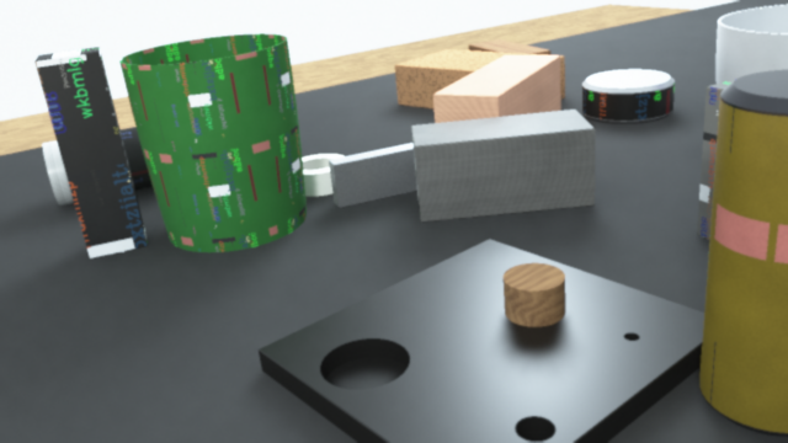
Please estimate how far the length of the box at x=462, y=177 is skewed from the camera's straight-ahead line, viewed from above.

89 deg

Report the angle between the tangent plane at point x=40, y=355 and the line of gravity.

90 deg

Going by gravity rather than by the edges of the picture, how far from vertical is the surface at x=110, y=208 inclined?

0 deg

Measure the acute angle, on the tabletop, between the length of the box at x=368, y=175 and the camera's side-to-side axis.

20 deg

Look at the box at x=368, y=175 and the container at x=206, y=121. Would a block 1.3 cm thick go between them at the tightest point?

yes

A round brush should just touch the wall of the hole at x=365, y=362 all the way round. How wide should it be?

4.2 cm

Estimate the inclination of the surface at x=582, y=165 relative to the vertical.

0 deg

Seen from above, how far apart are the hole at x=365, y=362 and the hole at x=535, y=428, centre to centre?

8.9 cm

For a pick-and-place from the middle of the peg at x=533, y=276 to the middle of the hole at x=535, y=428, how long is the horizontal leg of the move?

9.1 cm

